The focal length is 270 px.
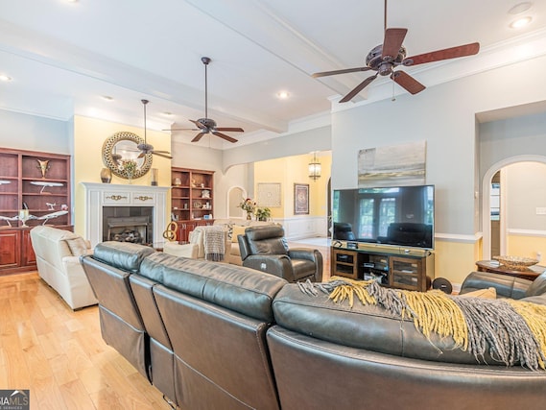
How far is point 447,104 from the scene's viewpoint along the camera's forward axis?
3784 mm

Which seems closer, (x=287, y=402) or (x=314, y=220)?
(x=287, y=402)

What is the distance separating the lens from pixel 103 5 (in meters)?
2.72

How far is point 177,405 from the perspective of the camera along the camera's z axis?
166 cm

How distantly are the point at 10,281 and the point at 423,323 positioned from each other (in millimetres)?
5921

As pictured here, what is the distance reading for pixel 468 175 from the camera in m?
3.62

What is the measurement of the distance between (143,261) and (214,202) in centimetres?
662

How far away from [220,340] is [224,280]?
0.24 metres

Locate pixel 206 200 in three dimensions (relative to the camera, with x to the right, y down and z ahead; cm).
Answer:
(-197, -14, 818)

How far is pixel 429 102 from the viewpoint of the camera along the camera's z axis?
12.9 ft

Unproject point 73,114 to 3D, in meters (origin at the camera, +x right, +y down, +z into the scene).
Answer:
(-3.86, -1.74, 5.33)

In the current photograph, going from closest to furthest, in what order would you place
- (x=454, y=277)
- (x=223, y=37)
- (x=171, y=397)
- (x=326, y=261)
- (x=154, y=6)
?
(x=171, y=397)
(x=154, y=6)
(x=223, y=37)
(x=454, y=277)
(x=326, y=261)

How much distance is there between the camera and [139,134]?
620 centimetres

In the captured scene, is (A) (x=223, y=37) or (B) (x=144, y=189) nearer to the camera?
(A) (x=223, y=37)

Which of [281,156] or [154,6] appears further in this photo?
[281,156]

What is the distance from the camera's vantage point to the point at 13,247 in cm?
480

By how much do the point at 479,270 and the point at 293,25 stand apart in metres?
3.49

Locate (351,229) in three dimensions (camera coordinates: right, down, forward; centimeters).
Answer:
(125, 38, 433)

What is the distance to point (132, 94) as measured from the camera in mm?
4933

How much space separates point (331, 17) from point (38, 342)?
166 inches

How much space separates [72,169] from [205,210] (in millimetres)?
3426

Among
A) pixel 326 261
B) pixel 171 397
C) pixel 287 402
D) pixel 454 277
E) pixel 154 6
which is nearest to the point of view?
pixel 287 402

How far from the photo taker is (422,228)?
3664mm
